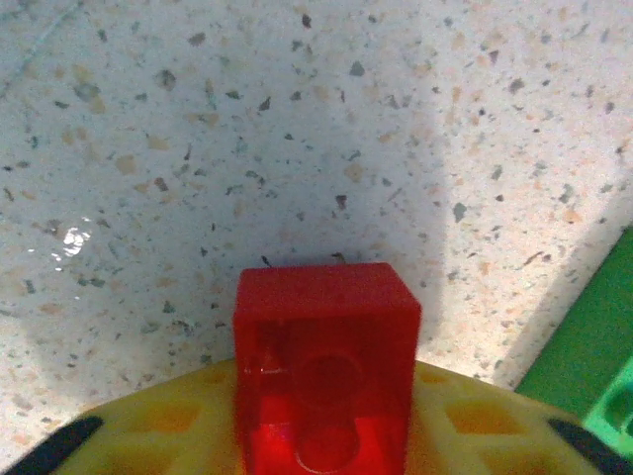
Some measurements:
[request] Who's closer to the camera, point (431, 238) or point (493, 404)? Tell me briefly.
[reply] In the depth comparison of point (431, 238) and point (493, 404), the closer one is point (493, 404).
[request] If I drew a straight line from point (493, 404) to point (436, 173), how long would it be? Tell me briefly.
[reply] The distance from point (493, 404) to point (436, 173) is 4.7 cm.
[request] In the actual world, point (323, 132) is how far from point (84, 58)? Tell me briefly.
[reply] Point (323, 132) and point (84, 58) are 4.5 cm apart.
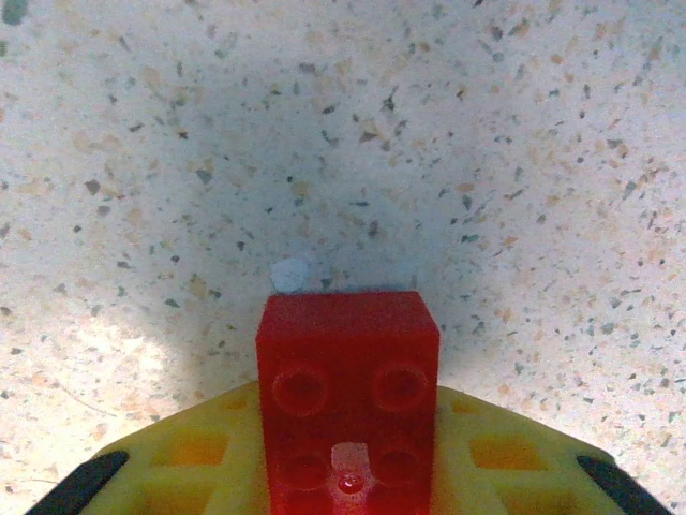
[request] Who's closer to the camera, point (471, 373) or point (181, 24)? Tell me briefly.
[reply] In the depth comparison of point (471, 373) and point (181, 24), the closer one is point (181, 24).
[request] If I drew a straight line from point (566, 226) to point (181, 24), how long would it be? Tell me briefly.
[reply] The distance from point (566, 226) to point (181, 24) is 8.9 cm.
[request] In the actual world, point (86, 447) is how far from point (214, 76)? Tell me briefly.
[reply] Point (86, 447) and point (214, 76) are 8.3 cm apart.
